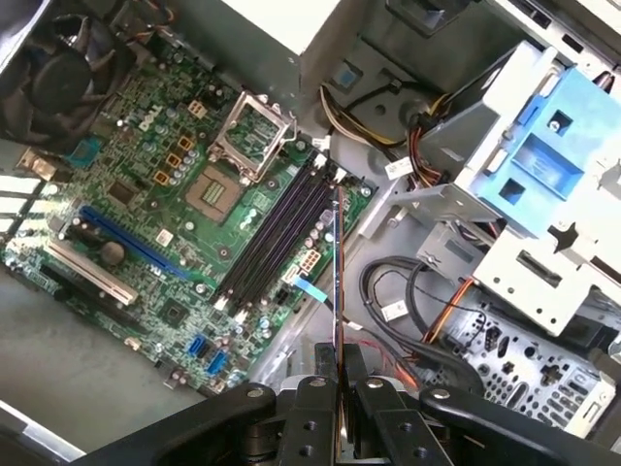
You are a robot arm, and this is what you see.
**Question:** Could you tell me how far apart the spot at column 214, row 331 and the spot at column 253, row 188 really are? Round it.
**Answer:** Approximately 13 cm.

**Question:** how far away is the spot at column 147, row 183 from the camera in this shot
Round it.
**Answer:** Approximately 34 cm.

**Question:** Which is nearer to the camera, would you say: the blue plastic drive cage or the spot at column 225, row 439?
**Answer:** The spot at column 225, row 439.

